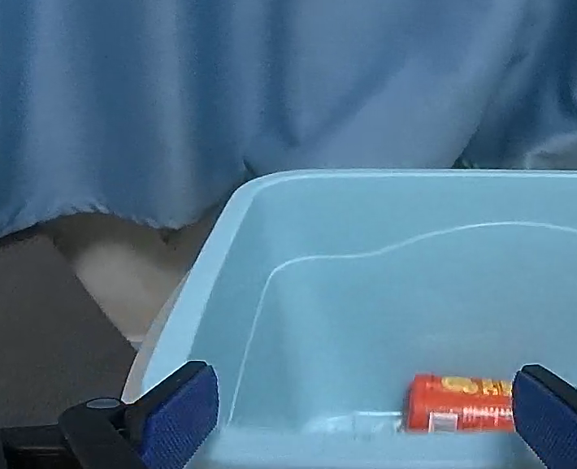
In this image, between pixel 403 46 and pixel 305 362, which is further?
pixel 403 46

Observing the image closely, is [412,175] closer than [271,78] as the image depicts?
Yes

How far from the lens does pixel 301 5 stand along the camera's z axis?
2.350ft

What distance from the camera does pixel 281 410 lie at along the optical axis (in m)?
0.34

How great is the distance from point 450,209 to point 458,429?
13.2 centimetres

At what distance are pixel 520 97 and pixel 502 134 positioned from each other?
5.4 cm

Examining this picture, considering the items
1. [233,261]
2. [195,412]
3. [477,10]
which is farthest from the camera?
[477,10]

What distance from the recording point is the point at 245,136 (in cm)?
82.4

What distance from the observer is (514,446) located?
0.506 ft

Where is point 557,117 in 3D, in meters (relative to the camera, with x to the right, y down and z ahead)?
(0.333, -0.148, 0.697)

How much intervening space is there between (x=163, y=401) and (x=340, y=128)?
0.61m

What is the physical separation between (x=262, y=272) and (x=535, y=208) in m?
0.17

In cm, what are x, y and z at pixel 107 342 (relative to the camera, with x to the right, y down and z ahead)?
(-29.4, 17.1, 93.8)

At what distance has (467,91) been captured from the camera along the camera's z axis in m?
0.64

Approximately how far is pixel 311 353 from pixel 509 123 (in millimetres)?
492

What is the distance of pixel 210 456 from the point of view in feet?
0.53

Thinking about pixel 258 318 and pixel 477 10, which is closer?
pixel 258 318

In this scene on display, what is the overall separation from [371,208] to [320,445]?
0.21m

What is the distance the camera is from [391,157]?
67.3 centimetres

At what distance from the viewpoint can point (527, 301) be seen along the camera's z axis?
0.35 metres

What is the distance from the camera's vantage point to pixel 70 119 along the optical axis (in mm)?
792

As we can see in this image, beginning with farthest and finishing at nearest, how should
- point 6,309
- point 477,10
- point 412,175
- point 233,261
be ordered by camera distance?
1. point 6,309
2. point 477,10
3. point 412,175
4. point 233,261

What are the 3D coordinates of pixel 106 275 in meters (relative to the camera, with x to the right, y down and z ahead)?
(-0.313, 0.070, 1.007)
